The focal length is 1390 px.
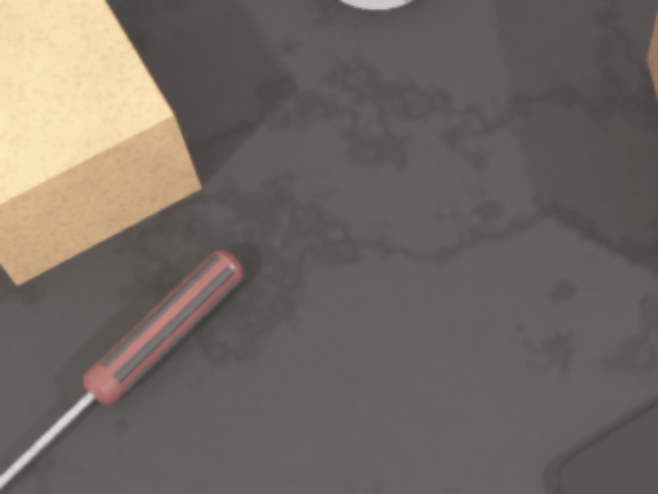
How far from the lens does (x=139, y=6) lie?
0.661 meters

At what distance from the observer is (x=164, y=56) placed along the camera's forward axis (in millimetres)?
649

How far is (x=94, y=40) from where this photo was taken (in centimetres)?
57.5

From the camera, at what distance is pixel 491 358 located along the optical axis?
1.891 ft

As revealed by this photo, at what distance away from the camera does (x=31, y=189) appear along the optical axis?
1.807 ft

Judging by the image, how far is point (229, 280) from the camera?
586 millimetres

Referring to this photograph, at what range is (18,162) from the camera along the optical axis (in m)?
0.554

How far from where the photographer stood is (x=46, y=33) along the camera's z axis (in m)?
0.578
